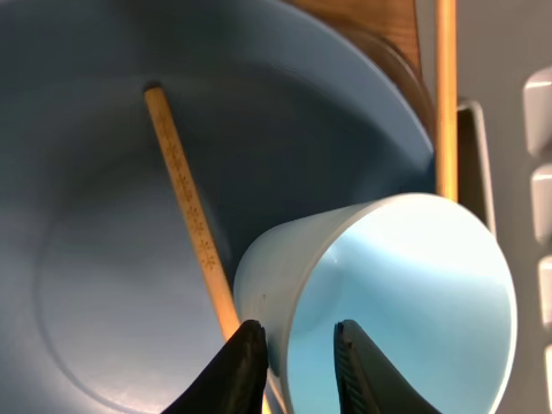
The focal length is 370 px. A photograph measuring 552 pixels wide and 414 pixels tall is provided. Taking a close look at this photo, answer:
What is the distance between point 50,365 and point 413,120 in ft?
0.537

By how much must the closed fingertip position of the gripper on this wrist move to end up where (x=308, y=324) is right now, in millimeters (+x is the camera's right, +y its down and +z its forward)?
(10, 16, 62)

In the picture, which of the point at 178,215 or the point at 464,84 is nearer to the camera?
the point at 178,215

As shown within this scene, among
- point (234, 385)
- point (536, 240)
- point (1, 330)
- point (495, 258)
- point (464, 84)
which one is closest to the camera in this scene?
point (234, 385)

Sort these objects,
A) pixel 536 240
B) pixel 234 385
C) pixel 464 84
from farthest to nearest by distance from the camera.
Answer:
pixel 464 84, pixel 536 240, pixel 234 385

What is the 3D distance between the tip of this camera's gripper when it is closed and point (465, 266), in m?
0.061

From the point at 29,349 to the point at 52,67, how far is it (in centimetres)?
9.8

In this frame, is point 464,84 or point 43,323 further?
point 464,84

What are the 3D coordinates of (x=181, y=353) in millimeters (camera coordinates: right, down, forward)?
(-39, 61, 156)

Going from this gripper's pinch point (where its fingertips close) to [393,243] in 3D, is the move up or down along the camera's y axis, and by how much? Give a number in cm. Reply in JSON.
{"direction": "up", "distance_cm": 2.1}

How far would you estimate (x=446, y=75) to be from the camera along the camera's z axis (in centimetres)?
13.9

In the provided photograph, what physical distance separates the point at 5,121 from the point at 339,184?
122 mm

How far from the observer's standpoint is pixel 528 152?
158 mm

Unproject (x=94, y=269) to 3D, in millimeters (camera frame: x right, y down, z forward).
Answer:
(-68, 24, 145)

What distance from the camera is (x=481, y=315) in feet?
0.369

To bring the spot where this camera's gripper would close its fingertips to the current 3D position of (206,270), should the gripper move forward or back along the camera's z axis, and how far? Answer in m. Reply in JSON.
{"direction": "forward", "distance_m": 0.041}

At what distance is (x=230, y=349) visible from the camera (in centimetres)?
7.7

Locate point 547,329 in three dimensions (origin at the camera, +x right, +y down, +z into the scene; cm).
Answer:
(12.1, 5.4, 15.8)

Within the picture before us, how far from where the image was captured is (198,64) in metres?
0.141

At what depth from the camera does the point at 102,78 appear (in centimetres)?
13.2

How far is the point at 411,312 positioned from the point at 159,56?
0.130 metres

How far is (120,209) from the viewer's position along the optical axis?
0.484 ft

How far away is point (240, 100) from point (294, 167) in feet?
0.118

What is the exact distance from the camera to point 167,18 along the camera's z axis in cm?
12.3

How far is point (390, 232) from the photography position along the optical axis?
0.434 ft

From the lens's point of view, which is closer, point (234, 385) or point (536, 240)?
point (234, 385)

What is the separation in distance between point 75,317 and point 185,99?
0.305 feet
